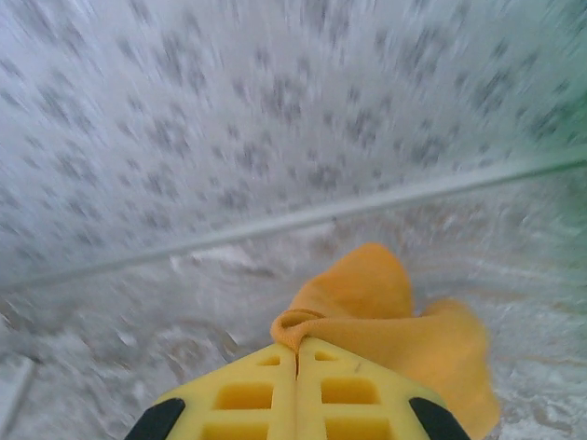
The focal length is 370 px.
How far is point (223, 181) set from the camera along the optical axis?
41.0cm

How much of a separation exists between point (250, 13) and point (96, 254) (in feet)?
1.458

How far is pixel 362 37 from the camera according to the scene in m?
0.263

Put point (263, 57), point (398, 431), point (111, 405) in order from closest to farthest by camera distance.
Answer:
point (398, 431), point (263, 57), point (111, 405)

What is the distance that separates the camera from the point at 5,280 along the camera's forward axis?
1.961 feet

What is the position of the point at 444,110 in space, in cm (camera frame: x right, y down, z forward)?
(14.0, -10.1, 33.4)

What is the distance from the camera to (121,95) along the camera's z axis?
0.295 meters

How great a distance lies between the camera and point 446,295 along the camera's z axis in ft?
1.165

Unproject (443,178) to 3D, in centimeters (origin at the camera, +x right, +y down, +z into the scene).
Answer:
(16.8, -4.7, 40.9)

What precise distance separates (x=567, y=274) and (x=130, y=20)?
411mm

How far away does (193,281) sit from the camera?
46.4 cm

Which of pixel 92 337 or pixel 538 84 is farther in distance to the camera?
pixel 92 337

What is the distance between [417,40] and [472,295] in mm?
234

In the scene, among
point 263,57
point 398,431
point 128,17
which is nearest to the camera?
point 398,431

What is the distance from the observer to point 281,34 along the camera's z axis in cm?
25.8

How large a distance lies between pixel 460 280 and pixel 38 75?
1.326 feet

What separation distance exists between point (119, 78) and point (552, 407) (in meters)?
0.434

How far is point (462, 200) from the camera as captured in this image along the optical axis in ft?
1.277

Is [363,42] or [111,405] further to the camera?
[111,405]

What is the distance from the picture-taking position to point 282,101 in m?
0.312

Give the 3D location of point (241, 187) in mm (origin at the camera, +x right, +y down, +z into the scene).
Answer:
(-60, -37, 424)

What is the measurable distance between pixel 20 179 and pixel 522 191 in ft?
1.727

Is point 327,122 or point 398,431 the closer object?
point 398,431
